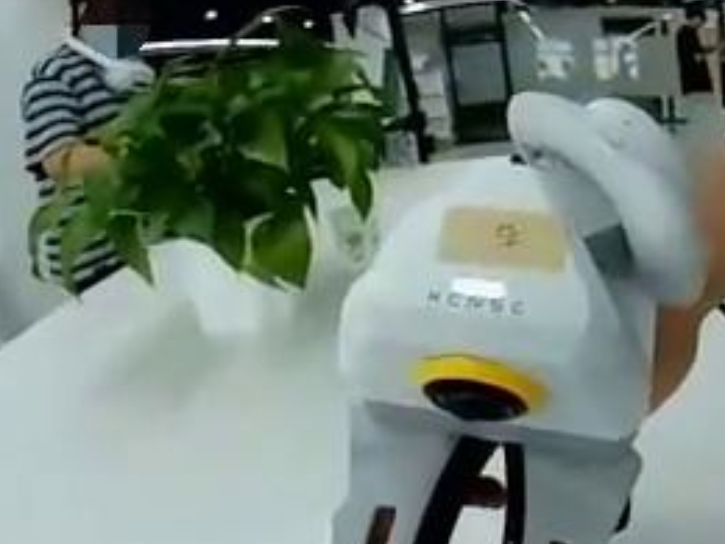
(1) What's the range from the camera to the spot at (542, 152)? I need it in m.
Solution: 0.128 m.
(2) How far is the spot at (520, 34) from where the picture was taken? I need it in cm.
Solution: 559.5 cm.
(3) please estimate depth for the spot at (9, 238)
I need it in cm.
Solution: 262.7 cm.
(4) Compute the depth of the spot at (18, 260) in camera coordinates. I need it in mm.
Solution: 2645 mm.
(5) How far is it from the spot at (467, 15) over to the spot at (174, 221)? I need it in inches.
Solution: 232.6 in.
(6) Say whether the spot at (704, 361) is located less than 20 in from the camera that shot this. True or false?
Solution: True.
